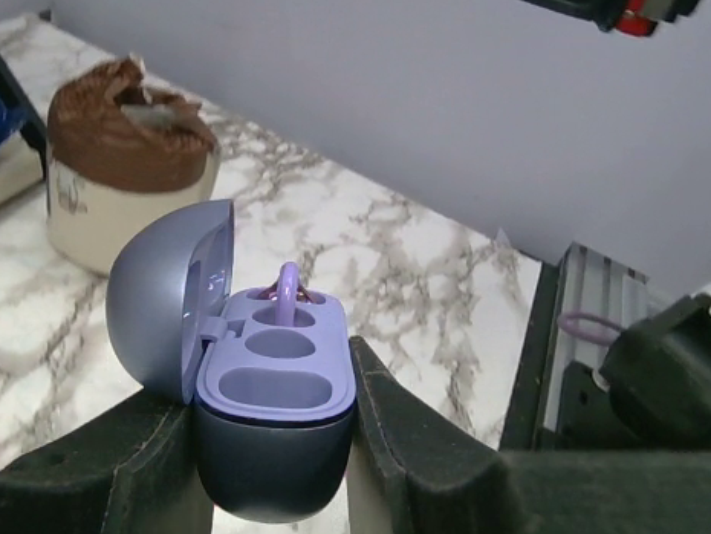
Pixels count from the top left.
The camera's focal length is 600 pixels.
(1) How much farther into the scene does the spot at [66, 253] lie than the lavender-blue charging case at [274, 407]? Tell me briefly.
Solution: The spot at [66, 253] is farther by 13.7 in.
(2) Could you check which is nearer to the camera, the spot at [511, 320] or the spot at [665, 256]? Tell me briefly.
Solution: The spot at [511, 320], it seems.
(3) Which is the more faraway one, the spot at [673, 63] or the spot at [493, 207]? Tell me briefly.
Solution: The more distant is the spot at [493, 207].
